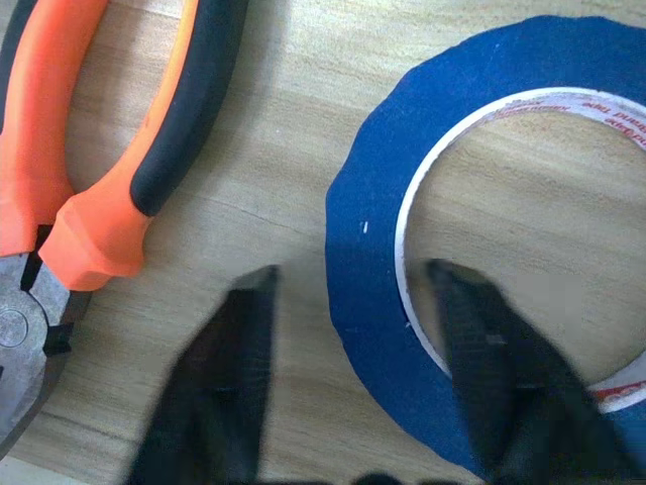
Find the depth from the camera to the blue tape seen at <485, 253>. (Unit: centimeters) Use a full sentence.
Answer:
The estimated depth of the blue tape seen at <485, 253> from the camera is 10.7 centimeters.
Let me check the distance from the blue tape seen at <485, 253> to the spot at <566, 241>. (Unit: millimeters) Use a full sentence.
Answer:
Measured in 3D, the distance from the blue tape seen at <485, 253> to the spot at <566, 241> is 22 millimeters.
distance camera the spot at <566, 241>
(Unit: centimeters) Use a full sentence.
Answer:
The spot at <566, 241> has a depth from the camera of 10.6 centimeters.
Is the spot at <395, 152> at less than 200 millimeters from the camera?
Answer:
yep
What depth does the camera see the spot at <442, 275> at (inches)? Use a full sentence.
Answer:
The z-distance from the camera to the spot at <442, 275> is 3.7 inches.
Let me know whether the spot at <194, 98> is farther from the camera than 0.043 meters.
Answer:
yep
